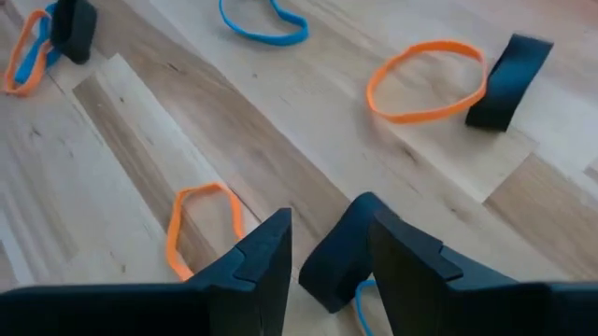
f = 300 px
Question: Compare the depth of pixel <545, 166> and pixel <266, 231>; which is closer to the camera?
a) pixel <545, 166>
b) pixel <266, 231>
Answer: b

